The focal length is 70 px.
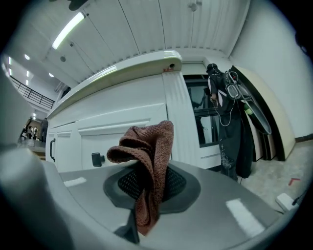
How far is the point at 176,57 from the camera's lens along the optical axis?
0.445ft

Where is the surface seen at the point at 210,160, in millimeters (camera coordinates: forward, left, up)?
(813, -733, -519)

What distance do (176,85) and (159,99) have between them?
0.173ft

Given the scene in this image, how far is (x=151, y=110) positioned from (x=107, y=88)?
176 millimetres

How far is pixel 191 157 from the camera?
0.11m

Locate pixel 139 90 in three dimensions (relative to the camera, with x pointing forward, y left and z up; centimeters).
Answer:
(16.9, 4.2, 7.9)

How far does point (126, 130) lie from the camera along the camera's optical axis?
5.59 inches

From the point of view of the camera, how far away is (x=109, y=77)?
0.17 metres

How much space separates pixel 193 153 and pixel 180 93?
0.12 meters

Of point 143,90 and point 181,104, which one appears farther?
point 143,90

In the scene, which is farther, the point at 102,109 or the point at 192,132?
the point at 102,109

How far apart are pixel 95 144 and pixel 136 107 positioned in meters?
0.14

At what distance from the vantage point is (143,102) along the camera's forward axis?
157mm

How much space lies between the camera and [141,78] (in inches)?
7.04

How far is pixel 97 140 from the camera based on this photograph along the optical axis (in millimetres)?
151

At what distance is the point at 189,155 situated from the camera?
4.57 inches

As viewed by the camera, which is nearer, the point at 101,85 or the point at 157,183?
the point at 157,183

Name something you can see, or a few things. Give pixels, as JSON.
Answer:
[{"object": "cloth", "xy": [146, 161]}]
